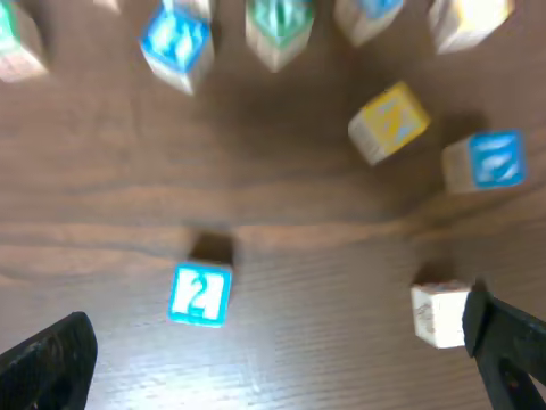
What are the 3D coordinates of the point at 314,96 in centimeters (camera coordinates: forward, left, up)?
(24.1, -2.7, 7.1)

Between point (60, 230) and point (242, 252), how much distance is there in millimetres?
112

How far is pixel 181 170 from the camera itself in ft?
0.76

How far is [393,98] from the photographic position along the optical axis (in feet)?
0.70

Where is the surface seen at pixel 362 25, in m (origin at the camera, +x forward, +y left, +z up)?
(0.227, -0.055, 0.111)

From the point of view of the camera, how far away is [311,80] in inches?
9.52

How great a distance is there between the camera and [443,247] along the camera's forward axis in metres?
0.24

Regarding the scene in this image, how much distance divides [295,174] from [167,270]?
99mm

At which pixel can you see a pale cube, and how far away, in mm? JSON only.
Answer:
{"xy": [440, 313], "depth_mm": 208}

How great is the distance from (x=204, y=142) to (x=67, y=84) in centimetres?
9.3

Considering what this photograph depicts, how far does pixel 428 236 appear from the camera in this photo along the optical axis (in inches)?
9.47

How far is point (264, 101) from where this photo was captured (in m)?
0.24

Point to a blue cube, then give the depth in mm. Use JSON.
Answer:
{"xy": [199, 293], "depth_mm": 198}

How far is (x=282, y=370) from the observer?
22.8 cm

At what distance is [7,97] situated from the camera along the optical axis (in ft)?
0.74

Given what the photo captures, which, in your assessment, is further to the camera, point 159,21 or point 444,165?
point 444,165

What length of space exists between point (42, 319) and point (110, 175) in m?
0.10
